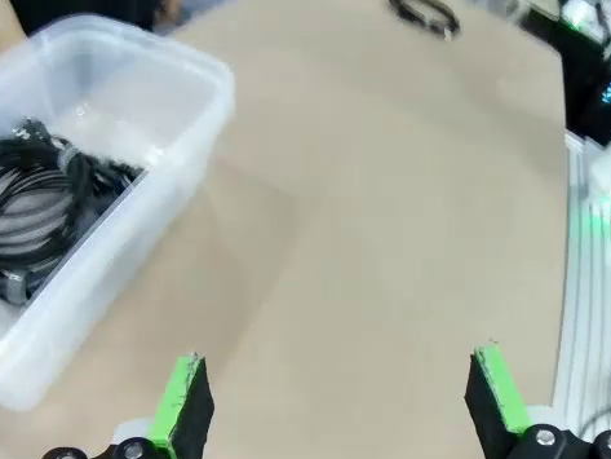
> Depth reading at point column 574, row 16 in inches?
68.5 inches
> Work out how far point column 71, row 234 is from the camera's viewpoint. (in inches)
12.8 inches
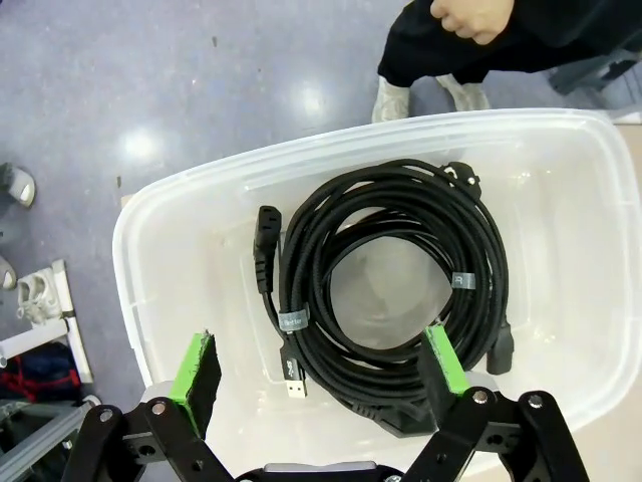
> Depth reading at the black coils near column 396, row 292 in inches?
11.3 inches
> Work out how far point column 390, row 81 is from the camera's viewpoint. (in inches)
39.1 inches
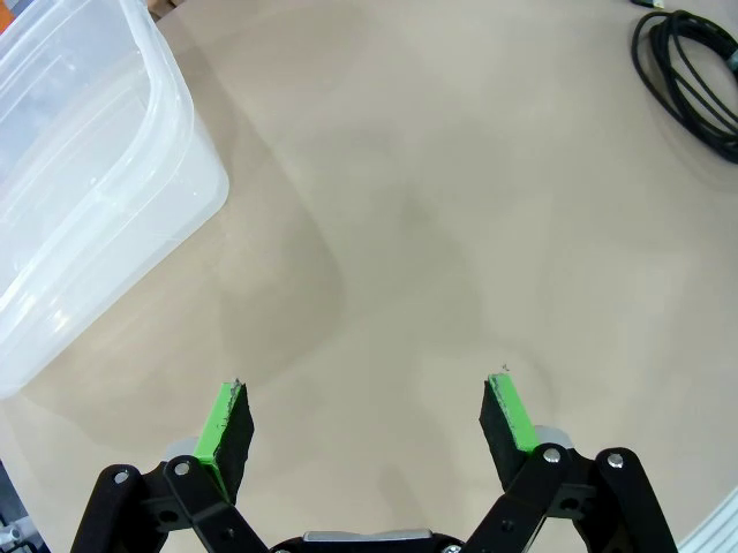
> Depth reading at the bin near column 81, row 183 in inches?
10.7 inches
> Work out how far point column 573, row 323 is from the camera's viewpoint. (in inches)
9.1 inches
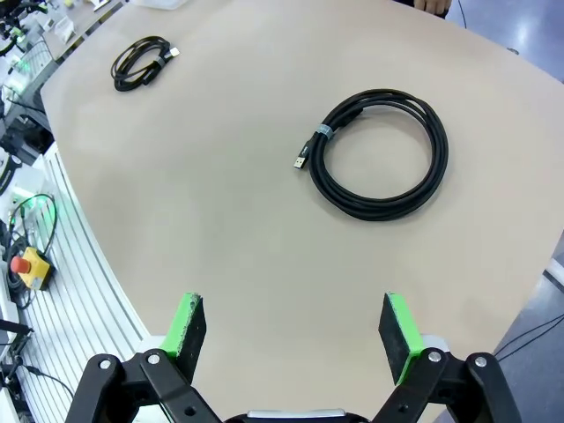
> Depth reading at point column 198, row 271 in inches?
13.4 inches
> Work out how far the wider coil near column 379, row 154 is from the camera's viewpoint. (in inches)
13.0 inches
